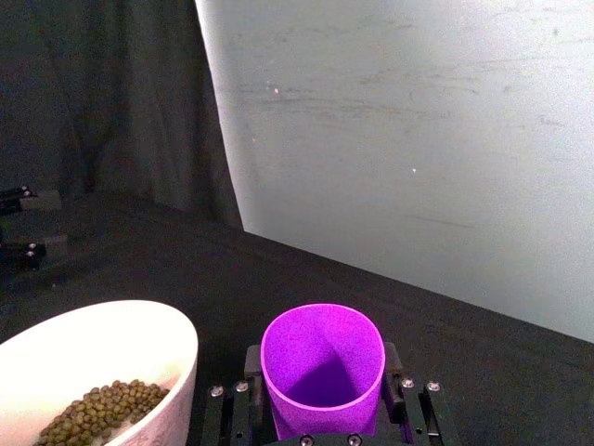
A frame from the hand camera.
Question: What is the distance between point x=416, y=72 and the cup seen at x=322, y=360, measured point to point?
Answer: 55.7cm

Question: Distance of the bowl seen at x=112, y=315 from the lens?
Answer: 26.2cm

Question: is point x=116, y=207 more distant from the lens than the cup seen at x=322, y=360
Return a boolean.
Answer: true

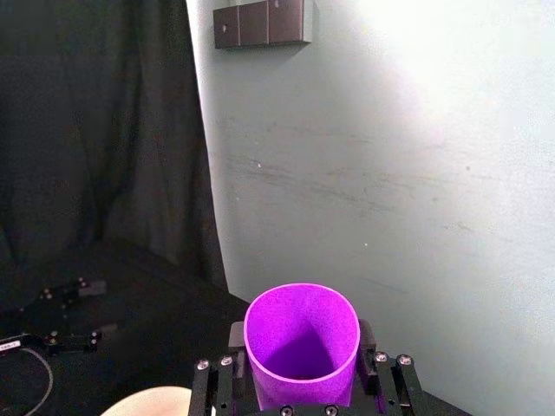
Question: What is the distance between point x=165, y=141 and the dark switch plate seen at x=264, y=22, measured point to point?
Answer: 39.8cm

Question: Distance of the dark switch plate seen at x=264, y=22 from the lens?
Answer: 74.9cm

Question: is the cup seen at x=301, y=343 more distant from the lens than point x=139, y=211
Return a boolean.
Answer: false

